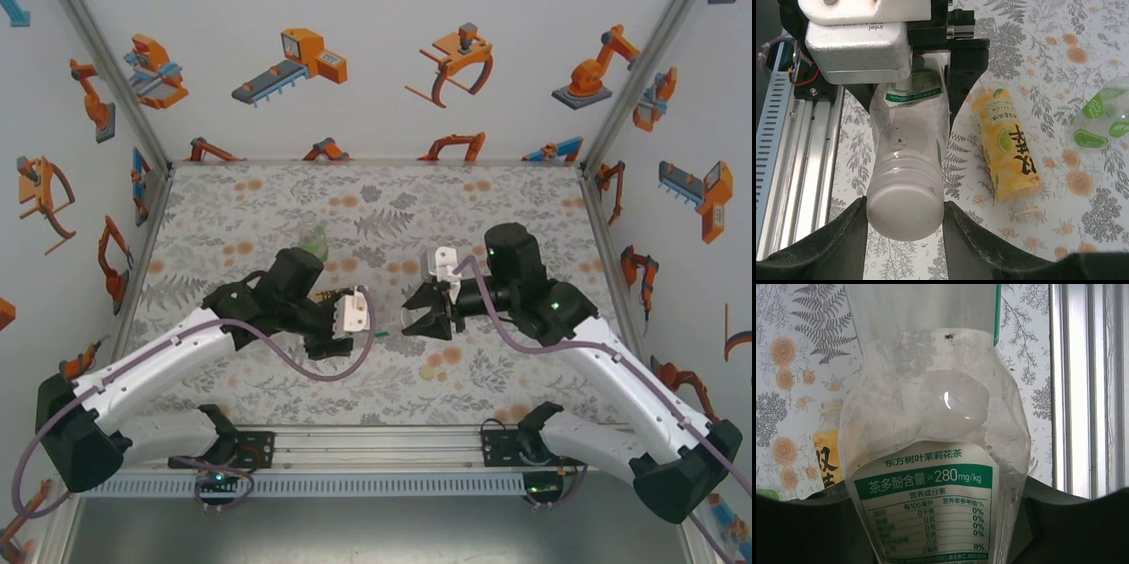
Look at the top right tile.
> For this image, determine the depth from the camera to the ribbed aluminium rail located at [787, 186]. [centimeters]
42.0 cm.
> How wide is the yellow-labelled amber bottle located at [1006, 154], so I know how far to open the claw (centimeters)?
5.9 cm.
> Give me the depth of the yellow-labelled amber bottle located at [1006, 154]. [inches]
15.0 in.
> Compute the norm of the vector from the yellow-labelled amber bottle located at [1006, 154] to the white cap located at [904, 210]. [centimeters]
28.3 cm.
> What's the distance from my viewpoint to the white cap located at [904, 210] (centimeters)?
13.7 cm.
